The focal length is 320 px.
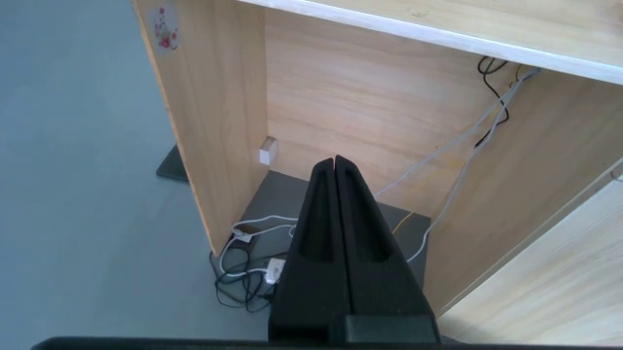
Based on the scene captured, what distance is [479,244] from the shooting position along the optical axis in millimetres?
838

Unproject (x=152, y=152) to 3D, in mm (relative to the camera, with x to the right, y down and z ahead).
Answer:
(-727, -131, 1448)

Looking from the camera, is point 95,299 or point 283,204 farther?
point 283,204

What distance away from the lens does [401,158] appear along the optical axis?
1183mm

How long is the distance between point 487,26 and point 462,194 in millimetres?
731

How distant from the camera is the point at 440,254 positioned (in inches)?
43.63

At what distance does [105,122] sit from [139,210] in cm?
58.4

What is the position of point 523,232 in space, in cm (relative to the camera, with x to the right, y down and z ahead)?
(42.6, 10.5, 65.5)

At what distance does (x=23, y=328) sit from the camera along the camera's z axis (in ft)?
3.247

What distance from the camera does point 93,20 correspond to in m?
2.068

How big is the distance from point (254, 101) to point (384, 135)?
46.4 centimetres

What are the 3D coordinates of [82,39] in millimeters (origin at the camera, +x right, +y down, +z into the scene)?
(-1398, -860, 1934)

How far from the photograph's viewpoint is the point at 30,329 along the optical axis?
3.245 ft

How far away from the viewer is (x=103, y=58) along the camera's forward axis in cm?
184.0

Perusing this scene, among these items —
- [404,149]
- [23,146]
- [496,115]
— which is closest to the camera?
[496,115]

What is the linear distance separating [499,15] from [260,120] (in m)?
0.856

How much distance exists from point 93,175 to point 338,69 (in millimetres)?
1120

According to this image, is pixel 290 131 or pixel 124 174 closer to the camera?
pixel 290 131

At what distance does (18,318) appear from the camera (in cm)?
100.3

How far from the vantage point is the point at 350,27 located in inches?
35.48

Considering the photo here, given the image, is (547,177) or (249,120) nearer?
(547,177)

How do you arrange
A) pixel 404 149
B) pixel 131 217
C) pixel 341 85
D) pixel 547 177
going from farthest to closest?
pixel 131 217, pixel 404 149, pixel 341 85, pixel 547 177

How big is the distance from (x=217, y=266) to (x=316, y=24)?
0.871 m
